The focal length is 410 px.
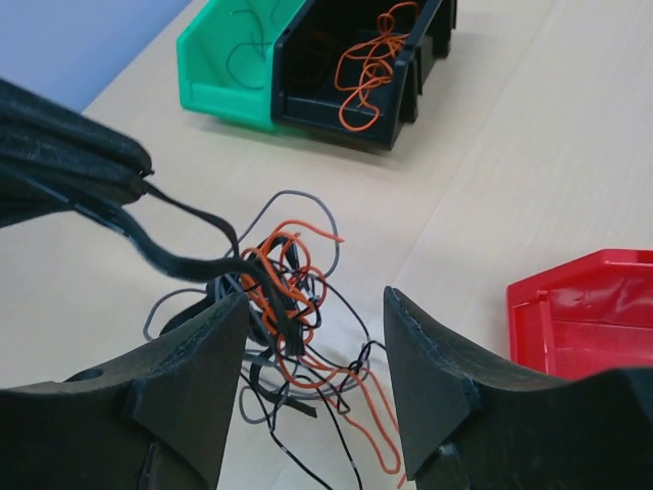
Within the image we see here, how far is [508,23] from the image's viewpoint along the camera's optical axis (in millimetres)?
397

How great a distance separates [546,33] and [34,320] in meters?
0.56

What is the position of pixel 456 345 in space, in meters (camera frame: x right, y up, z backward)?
(0.029, -0.022, -0.091)

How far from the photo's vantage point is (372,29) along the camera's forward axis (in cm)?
43.3

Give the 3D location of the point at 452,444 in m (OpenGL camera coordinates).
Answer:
(0.021, -0.033, -0.067)

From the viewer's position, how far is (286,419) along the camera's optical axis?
0.27 m

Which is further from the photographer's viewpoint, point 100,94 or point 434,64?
point 100,94

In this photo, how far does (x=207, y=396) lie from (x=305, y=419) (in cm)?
18.8

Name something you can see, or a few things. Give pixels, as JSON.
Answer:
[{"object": "thin dark strand", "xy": [261, 42]}, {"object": "loose orange cable", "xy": [372, 61]}]

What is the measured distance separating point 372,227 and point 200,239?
0.529ft

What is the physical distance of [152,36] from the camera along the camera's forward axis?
62.8cm

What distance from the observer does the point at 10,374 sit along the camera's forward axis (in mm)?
359

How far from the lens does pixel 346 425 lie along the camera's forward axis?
0.26 metres

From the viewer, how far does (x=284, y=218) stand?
0.36m

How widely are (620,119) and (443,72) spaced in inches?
6.17

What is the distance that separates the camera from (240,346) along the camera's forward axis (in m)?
0.13

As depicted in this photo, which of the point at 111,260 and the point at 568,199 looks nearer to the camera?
the point at 568,199

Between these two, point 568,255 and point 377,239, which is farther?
point 377,239
